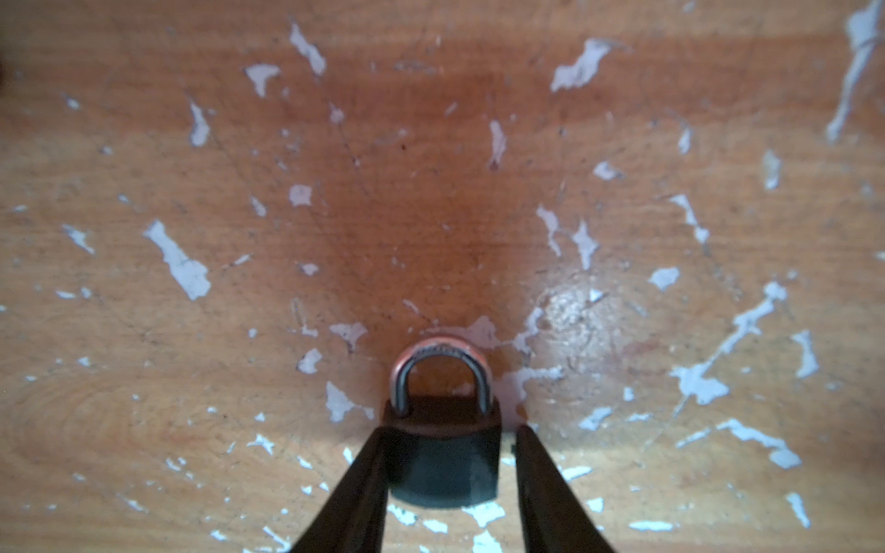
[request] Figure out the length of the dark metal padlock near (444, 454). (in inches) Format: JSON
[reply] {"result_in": 2}
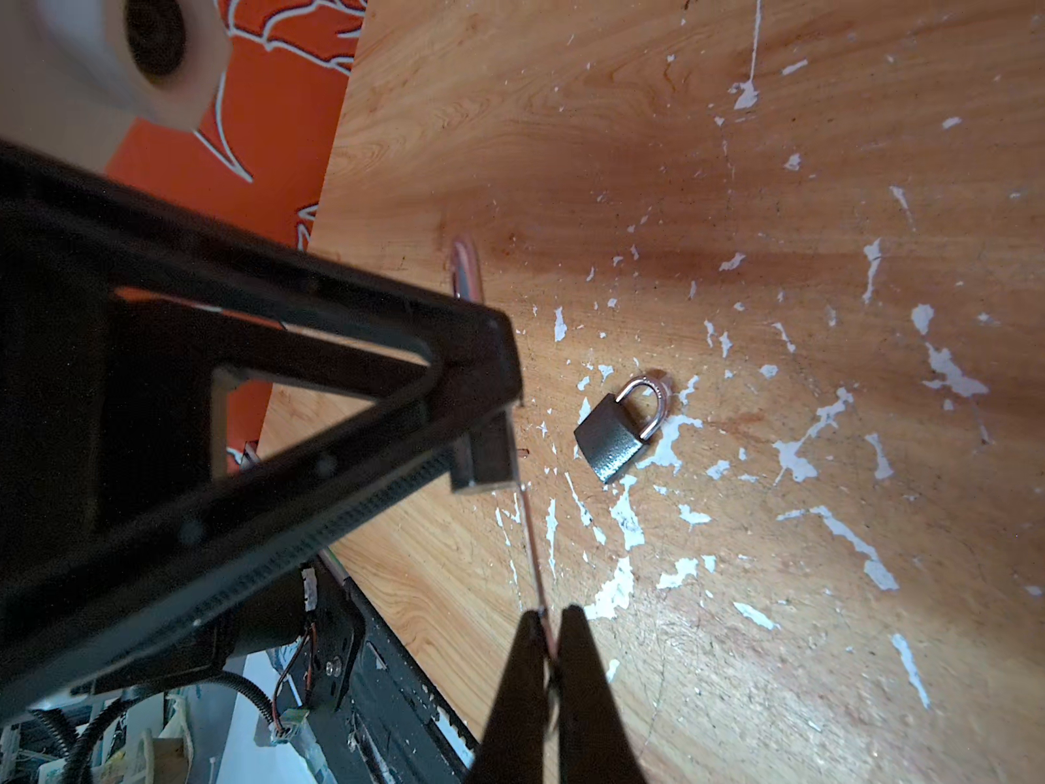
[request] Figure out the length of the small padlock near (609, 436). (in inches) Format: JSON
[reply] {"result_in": 2}
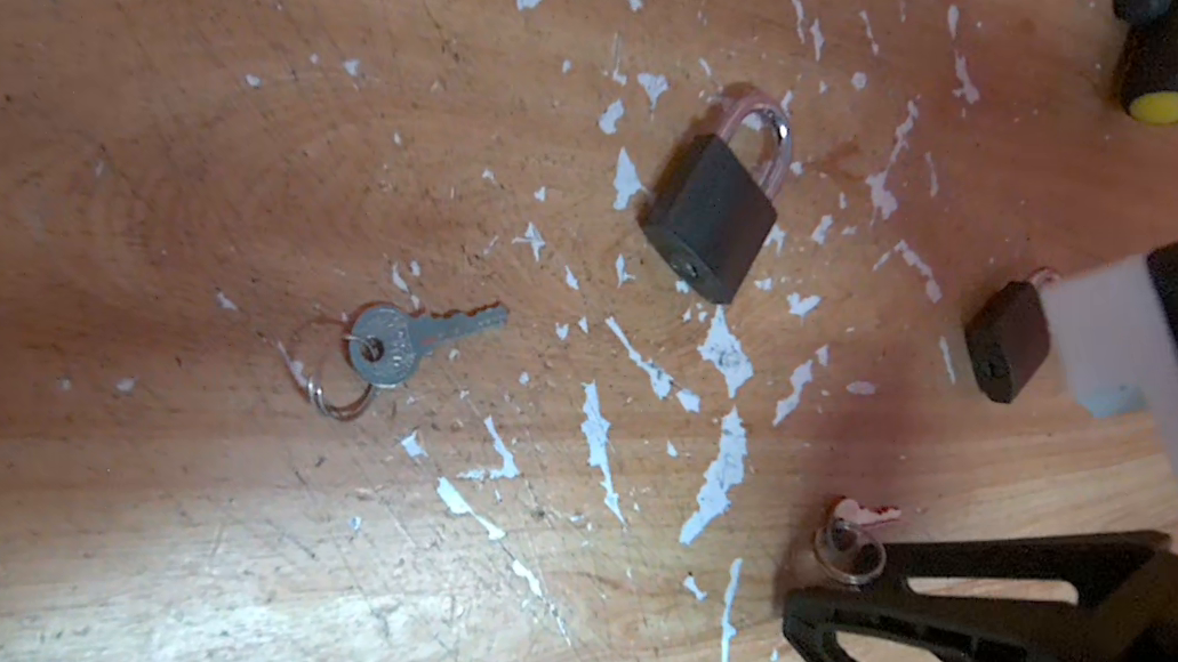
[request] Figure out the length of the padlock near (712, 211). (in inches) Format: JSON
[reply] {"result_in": 2}
